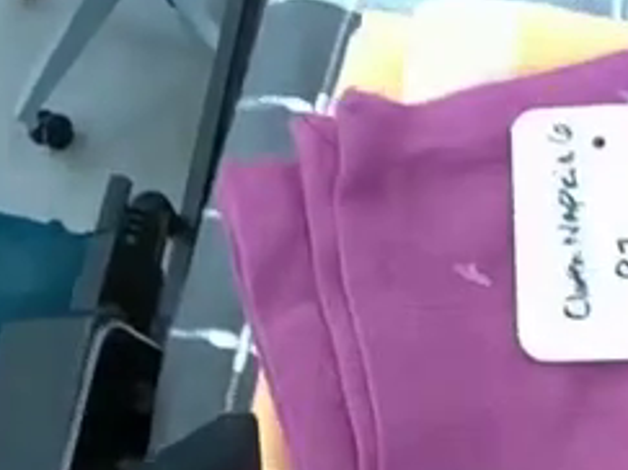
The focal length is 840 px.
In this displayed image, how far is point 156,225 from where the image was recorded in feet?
0.76

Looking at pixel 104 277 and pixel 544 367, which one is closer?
pixel 544 367

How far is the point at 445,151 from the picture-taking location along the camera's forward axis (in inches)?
6.93

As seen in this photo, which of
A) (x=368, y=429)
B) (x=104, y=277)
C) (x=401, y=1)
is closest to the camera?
(x=368, y=429)

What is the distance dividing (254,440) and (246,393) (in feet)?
0.27

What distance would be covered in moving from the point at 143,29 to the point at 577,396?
145.7 centimetres

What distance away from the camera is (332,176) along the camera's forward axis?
17.8cm

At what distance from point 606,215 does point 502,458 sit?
0.172 feet

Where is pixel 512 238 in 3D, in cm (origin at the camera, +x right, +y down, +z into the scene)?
(4.1, 0.1, 16.7)

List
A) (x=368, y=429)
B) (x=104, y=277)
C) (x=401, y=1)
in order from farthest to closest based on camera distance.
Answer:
(x=401, y=1), (x=104, y=277), (x=368, y=429)

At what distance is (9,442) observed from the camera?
17.8cm

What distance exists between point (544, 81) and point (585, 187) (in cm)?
2.7

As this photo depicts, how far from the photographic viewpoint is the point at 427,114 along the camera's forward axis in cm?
18.1

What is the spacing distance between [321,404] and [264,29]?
0.15 m

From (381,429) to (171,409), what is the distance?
5.9 cm

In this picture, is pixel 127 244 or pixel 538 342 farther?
pixel 127 244

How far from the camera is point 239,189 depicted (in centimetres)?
18.6

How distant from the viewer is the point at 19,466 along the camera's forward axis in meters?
0.17

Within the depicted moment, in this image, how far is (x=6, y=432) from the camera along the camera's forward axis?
0.589 feet

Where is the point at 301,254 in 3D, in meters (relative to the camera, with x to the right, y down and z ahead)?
(-0.002, 0.004, 0.178)

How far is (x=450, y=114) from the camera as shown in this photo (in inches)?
7.05

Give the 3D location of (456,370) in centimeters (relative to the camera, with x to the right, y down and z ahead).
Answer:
(2.8, 2.7, 16.0)
